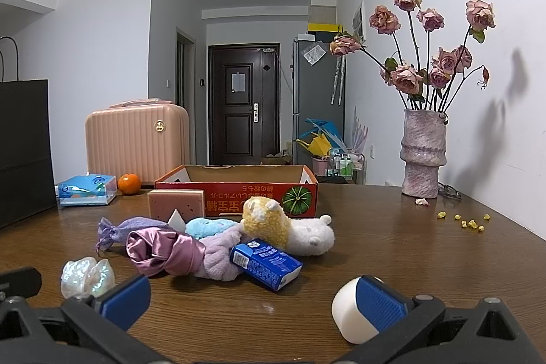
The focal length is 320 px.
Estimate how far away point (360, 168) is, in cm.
224.9
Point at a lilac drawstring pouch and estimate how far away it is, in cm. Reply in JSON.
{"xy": [110, 234], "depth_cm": 44.2}
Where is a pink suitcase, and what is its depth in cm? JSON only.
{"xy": [141, 136], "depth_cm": 82.1}
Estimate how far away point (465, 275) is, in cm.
36.5
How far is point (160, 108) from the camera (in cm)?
79.8
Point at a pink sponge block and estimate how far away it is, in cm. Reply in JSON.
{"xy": [188, 201], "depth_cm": 53.0}
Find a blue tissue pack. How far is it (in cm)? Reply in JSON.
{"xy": [261, 261], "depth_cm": 36.1}
